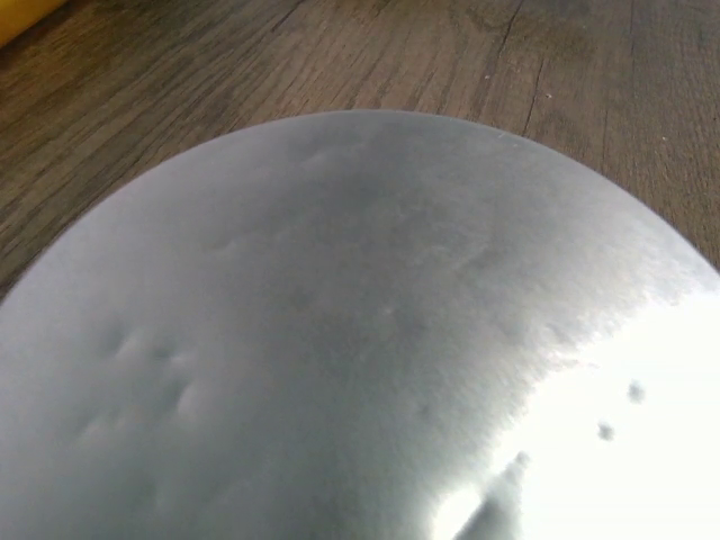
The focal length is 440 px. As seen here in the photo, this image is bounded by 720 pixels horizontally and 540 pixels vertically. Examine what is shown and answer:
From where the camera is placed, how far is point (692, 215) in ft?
0.500

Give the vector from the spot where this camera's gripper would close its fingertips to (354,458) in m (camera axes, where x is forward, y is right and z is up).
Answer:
(-0.056, -0.001, 0.018)

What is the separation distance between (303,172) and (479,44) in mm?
189

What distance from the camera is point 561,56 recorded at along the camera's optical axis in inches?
8.21

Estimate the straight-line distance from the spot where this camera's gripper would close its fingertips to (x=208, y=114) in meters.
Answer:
0.134

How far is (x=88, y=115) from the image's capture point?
0.534 ft

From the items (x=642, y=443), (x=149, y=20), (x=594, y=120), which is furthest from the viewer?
(x=149, y=20)

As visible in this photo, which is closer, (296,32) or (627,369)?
(627,369)

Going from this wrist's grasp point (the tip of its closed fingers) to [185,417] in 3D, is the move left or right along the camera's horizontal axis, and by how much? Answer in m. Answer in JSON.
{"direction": "left", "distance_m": 0.017}

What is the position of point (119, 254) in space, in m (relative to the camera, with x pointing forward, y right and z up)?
(0.052, -0.029, 0.002)

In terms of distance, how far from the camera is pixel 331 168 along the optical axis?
0.061 meters

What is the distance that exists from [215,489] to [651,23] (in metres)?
0.301

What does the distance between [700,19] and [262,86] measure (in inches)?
9.55

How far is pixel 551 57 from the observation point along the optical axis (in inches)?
8.15

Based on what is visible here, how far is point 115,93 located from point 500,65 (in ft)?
0.539

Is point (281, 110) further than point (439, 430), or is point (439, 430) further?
point (281, 110)

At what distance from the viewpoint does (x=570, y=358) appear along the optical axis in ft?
0.146

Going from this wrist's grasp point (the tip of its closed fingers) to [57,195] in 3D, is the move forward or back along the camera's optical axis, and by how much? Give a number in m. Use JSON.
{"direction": "forward", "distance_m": 0.045}

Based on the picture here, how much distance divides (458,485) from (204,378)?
0.026 m

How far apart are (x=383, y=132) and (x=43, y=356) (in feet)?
0.165

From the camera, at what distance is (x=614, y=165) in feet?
0.541

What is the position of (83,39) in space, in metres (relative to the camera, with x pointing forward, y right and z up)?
(0.191, -0.123, 0.103)

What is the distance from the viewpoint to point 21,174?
0.144 meters

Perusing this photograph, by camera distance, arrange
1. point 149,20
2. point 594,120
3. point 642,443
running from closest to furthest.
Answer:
point 642,443 → point 594,120 → point 149,20

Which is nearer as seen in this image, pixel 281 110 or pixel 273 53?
pixel 281 110

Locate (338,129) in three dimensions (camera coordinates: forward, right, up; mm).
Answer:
(65, -4, 21)

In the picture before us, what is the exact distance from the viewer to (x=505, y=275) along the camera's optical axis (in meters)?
0.051
